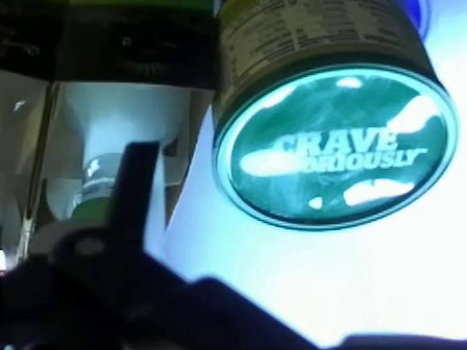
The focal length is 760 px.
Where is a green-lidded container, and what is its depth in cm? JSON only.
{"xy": [336, 131], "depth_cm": 24.7}
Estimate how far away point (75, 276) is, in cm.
10.8
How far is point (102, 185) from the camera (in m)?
0.254
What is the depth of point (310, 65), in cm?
23.4
